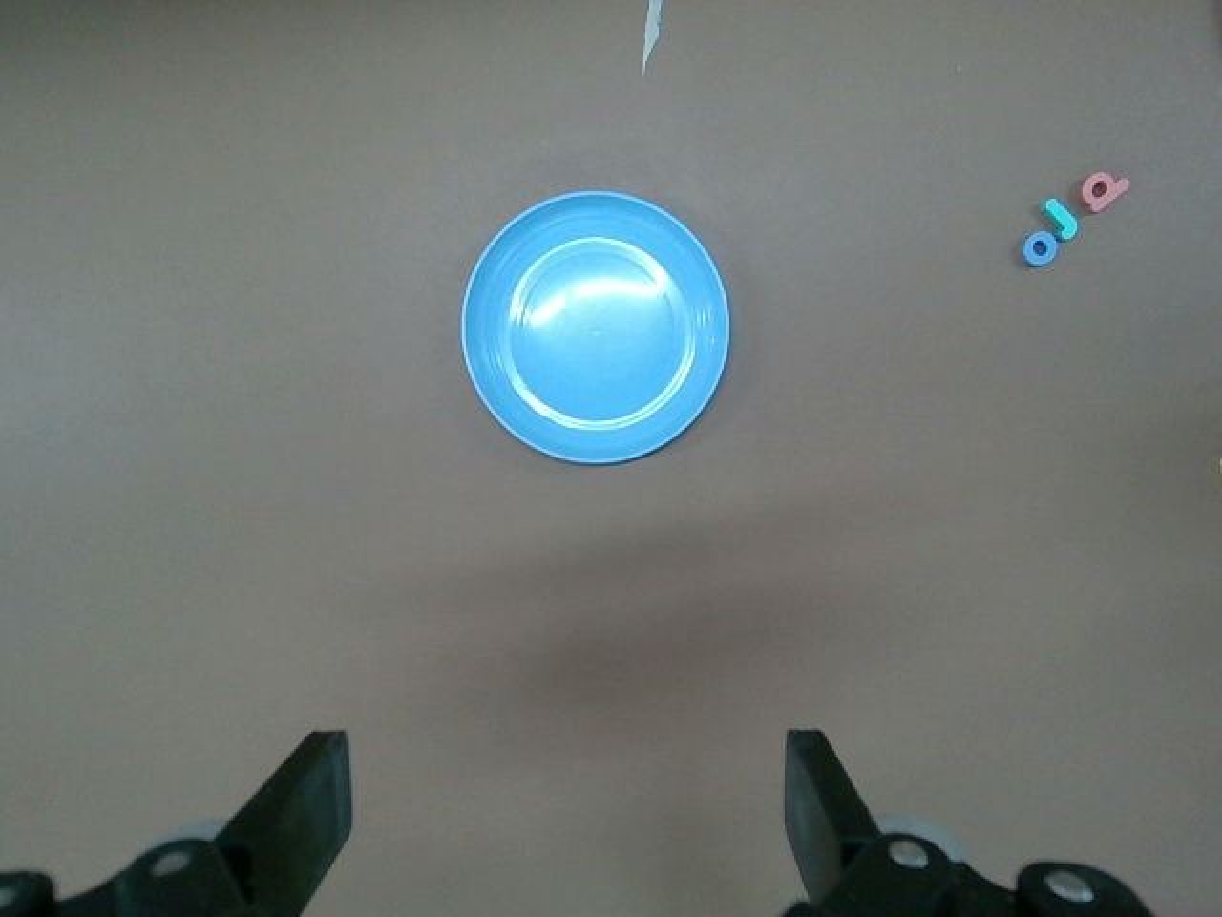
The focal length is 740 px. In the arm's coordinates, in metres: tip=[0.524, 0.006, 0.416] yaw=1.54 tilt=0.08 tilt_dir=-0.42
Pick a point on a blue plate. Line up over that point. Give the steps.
Blue plate: at (596, 310)
Going straight down, the gripper lands at: (619, 462)
Error right in the picture ≈ -0.016 m
Error up in the picture ≈ 0.117 m
Picture right, in the arm's axes = (cos(yaw), sin(yaw)) = (cos(1.54), sin(1.54)) = (0.031, 1.000)
Picture up, in the arm's axes = (-sin(yaw), cos(yaw)) = (-1.000, 0.031)
Move = error right * picture right + error up * picture up = -0.016 * (0.031, 1.000) + 0.117 * (-1.000, 0.031) = (-0.117, -0.012) m
Target = tip + move = (0.524, 0.006) + (-0.117, -0.012) = (0.407, -0.006) m
Length of the move = sqrt((-0.117)^2 + (-0.012)^2) = 0.118 m
Lined up before the move (within 0.02 m)? 0.118 >= 0.02, so no
